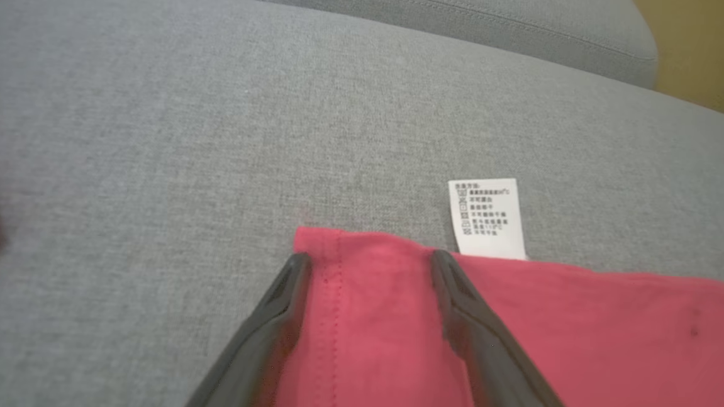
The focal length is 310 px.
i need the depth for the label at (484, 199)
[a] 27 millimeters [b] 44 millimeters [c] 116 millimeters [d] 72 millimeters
[c] 116 millimeters
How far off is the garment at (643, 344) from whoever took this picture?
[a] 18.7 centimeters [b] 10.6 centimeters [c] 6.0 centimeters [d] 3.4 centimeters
[b] 10.6 centimeters
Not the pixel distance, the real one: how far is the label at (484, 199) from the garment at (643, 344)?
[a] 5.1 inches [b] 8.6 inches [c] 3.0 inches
[c] 3.0 inches
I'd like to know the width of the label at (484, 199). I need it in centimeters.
2.5 centimeters
